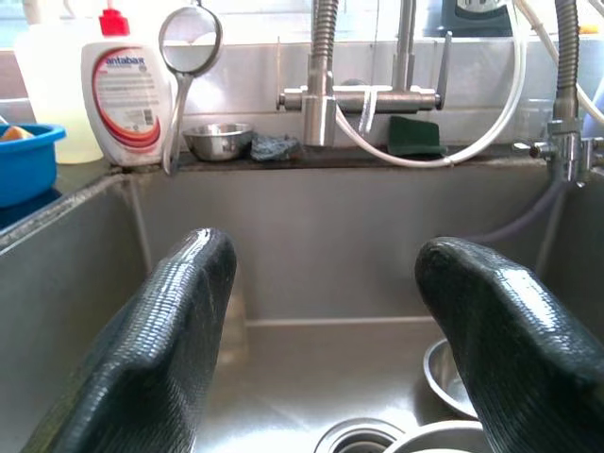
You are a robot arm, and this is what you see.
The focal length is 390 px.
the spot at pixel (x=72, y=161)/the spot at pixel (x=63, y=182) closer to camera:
The spot at pixel (x=63, y=182)
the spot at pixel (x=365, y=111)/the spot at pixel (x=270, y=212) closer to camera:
The spot at pixel (x=365, y=111)
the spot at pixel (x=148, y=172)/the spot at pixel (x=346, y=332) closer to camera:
The spot at pixel (x=148, y=172)
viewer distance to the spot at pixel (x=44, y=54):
40.8 centimeters
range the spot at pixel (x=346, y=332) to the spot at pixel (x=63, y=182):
37.5 centimeters
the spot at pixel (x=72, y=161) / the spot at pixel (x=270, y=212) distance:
24.4 centimeters
